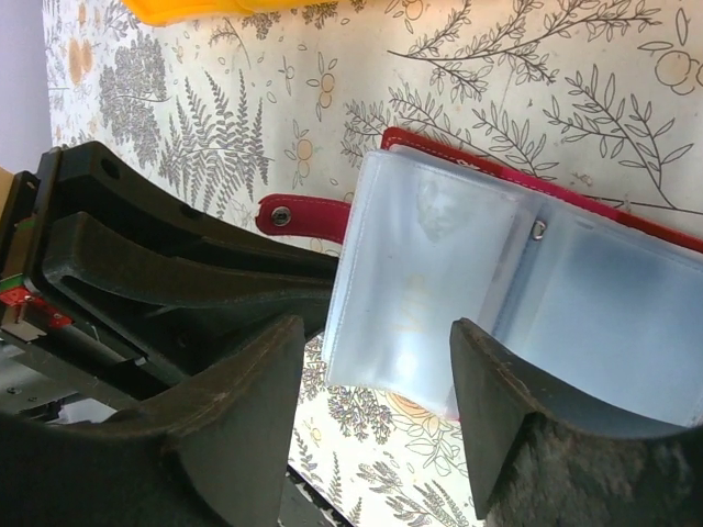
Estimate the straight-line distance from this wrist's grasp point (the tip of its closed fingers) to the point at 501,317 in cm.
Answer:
5.2

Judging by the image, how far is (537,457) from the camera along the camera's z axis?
0.066 metres

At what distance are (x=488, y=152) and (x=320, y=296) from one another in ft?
0.285

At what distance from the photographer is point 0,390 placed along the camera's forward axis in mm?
170

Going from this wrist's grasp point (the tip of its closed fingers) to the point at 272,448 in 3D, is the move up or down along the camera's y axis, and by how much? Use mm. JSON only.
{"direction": "down", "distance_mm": 22}

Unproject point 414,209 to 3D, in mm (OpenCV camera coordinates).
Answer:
(24, -21, 182)

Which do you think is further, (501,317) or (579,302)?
(501,317)

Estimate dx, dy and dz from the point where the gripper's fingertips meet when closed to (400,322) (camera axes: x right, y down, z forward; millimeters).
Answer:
(12, 4, 42)

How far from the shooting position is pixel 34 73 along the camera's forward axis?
0.624 meters

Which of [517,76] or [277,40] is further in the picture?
[277,40]

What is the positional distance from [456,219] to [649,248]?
65 millimetres

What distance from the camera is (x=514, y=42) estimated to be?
0.529 feet

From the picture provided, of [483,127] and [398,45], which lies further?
[398,45]

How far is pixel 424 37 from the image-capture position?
18.9 cm

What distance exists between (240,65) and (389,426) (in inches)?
8.75

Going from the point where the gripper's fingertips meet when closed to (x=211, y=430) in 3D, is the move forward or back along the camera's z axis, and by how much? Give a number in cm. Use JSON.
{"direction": "back", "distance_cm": 7.9}

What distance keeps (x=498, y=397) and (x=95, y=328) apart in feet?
0.410

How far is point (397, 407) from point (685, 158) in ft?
0.515

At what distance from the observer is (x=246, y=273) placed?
0.183 metres

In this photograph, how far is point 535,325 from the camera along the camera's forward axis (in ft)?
0.537

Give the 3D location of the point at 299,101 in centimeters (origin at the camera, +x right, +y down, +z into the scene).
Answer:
(-2.7, -8.5, 25.1)

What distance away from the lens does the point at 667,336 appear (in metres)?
0.134

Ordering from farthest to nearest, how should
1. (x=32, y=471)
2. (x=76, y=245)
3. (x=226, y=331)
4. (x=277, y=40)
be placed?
(x=277, y=40)
(x=226, y=331)
(x=76, y=245)
(x=32, y=471)

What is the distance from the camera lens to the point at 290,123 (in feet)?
0.847

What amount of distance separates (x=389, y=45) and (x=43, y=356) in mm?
171

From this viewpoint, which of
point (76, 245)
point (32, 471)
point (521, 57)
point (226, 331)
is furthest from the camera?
point (226, 331)

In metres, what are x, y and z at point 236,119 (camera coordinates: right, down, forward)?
(-0.070, -0.089, 0.297)
